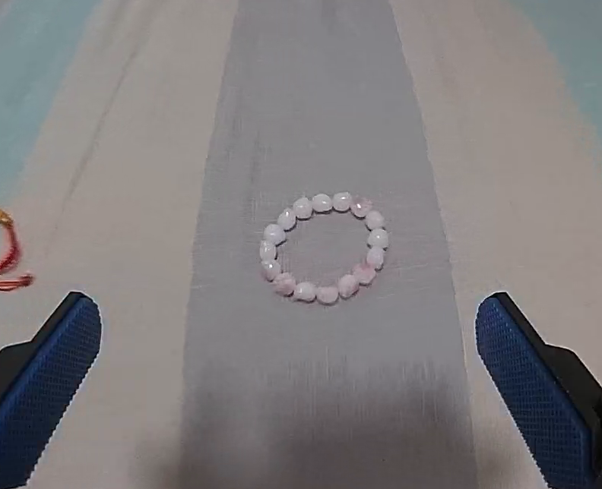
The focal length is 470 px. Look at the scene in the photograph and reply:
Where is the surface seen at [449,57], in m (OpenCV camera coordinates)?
(0.123, -0.150, 0.346)

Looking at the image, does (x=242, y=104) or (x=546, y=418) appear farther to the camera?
(x=242, y=104)

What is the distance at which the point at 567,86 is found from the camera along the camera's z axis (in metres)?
0.329

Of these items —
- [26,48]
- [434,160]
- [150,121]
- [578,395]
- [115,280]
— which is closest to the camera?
[578,395]

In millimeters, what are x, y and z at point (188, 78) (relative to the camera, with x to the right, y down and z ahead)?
(-89, -129, 344)

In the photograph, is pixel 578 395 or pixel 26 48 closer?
pixel 578 395

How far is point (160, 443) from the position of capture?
225mm

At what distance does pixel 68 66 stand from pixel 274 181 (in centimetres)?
23.2

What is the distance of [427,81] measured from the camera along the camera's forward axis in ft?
1.092

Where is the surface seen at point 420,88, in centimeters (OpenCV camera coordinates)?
(9.1, -11.5, 32.9)

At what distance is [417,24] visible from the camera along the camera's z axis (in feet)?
1.203

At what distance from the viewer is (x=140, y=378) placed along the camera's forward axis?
23.9cm

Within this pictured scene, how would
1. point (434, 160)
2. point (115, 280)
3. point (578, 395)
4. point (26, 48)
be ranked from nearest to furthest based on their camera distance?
point (578, 395) → point (115, 280) → point (434, 160) → point (26, 48)

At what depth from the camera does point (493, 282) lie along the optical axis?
258 millimetres

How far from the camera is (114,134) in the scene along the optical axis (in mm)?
319

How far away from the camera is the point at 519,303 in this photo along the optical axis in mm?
251

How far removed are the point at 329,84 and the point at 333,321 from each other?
18.0 cm

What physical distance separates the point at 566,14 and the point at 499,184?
254mm

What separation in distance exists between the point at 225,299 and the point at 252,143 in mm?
111

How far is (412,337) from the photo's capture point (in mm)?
247

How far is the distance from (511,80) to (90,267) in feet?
1.111

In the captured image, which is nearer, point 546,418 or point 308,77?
point 546,418

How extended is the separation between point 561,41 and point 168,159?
1.188ft
